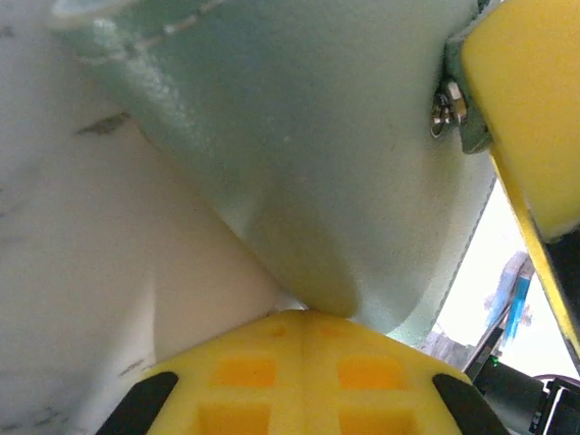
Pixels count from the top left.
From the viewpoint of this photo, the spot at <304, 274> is 77 millimeters away.
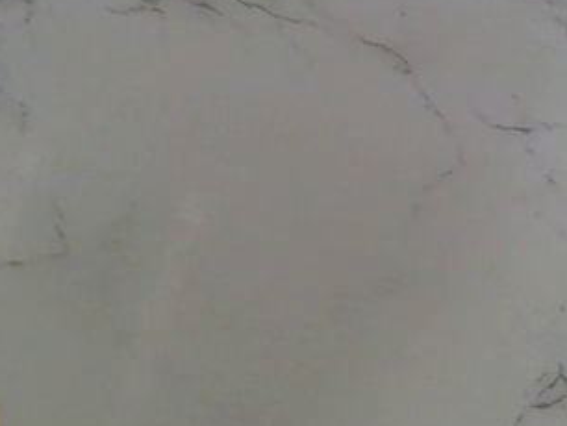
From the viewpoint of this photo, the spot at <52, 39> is 177 millimeters away.
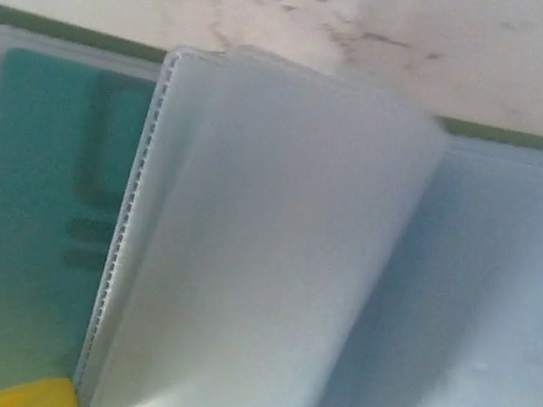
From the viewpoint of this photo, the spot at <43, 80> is 81 millimeters away.
